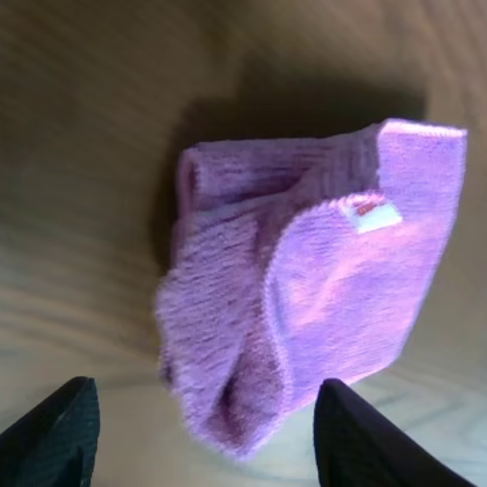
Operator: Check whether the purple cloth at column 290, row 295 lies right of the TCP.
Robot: Yes
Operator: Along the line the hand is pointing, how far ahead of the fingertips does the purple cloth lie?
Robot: 6.7cm
